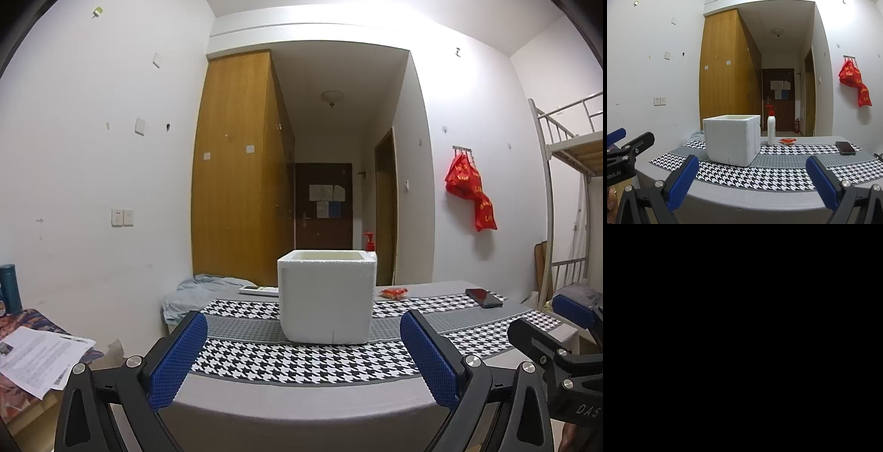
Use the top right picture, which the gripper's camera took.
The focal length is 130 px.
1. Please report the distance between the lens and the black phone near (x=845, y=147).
448 millimeters.
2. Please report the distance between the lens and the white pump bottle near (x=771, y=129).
618 millimeters.
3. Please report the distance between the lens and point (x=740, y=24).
1856 millimeters.
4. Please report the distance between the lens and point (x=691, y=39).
1580 millimeters.
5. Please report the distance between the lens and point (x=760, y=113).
3852 millimeters.
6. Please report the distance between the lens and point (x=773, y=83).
4073 millimeters.
